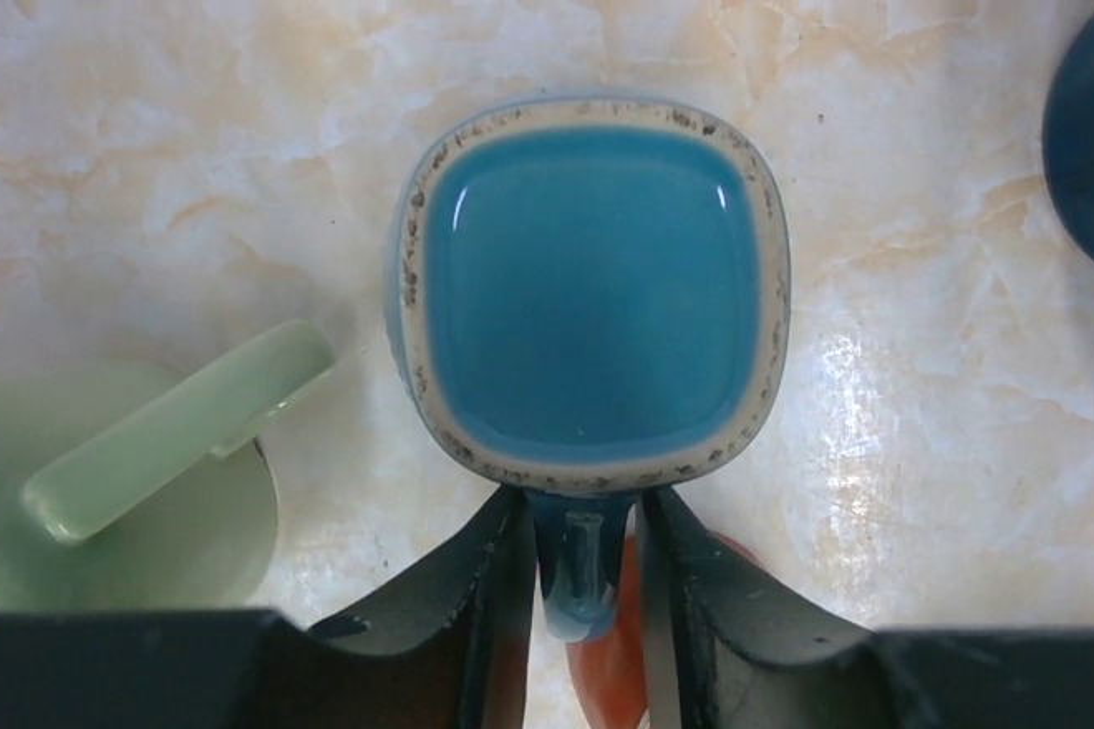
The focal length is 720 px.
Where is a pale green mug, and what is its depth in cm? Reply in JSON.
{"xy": [73, 492], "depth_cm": 12.3}
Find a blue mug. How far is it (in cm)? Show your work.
Position in the image: (590, 264)
Edge pixels: (485, 113), (704, 472)
Span in pixels = √((704 − 485)² + (472 − 113)²) = 421 px
Physical span ≈ 5.6 cm
Depth = focal length × physical span ÷ span in pixels = 720 × 5.6 ÷ 421 = 9.6 cm
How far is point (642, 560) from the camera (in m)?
0.13
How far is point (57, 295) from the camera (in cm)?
18.9
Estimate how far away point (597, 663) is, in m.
0.17
